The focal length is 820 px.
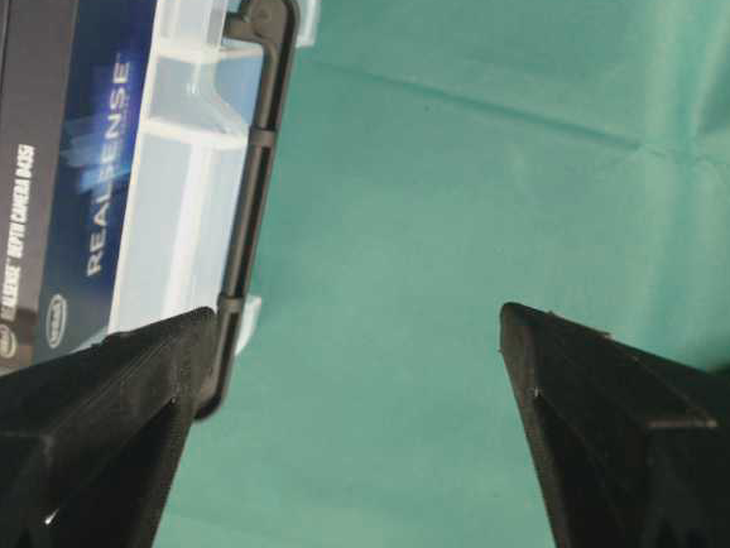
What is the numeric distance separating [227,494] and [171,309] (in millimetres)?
225

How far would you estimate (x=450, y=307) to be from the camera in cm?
38.3

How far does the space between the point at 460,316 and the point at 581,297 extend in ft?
0.182

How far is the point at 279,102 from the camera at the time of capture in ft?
0.897

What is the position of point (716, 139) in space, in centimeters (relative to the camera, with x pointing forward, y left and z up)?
(35.0, -14.9, 5.7)

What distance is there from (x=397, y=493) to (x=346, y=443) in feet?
0.118

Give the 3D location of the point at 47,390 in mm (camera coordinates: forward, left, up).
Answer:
(103, 40, -15)

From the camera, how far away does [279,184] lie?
0.380 meters

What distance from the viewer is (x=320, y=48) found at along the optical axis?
0.363 meters

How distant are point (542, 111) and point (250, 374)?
18.5cm

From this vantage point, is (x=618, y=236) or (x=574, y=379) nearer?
(x=574, y=379)

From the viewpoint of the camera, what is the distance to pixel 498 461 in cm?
39.9

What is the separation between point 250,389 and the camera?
40.7 cm

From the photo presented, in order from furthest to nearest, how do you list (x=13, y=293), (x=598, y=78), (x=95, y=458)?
(x=598, y=78) > (x=13, y=293) > (x=95, y=458)

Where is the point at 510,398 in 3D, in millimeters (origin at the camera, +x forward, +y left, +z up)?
(390, -69, -59)

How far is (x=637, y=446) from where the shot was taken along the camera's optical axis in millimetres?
100

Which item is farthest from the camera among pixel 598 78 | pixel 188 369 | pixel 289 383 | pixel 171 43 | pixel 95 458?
pixel 289 383

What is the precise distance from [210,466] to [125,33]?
227 millimetres

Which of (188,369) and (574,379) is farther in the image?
(188,369)

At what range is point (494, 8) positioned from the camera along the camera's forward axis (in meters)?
0.349

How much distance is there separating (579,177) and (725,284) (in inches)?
3.19

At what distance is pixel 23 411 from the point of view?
96 millimetres

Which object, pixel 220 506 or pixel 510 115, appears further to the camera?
pixel 220 506
